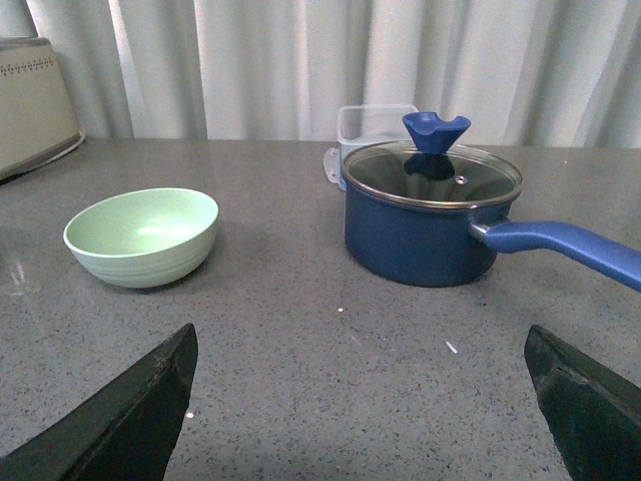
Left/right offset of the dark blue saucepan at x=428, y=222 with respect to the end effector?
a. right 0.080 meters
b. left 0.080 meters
a

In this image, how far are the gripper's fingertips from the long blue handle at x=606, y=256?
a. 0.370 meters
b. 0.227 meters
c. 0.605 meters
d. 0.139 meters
b

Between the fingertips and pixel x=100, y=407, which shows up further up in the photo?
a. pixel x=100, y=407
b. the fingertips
b

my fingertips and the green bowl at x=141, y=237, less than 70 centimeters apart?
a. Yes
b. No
a

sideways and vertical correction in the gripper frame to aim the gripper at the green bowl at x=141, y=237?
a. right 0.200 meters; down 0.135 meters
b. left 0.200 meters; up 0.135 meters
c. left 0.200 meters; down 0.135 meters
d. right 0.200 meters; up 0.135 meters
c

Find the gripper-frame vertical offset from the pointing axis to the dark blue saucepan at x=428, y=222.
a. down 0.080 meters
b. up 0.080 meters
a

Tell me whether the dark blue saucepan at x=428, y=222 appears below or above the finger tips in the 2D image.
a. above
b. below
a

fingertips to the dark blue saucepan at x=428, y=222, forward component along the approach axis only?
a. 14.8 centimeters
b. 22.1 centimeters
b

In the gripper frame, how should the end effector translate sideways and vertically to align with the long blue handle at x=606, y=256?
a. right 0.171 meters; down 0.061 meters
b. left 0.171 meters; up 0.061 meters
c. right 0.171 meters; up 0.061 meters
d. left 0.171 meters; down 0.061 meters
a

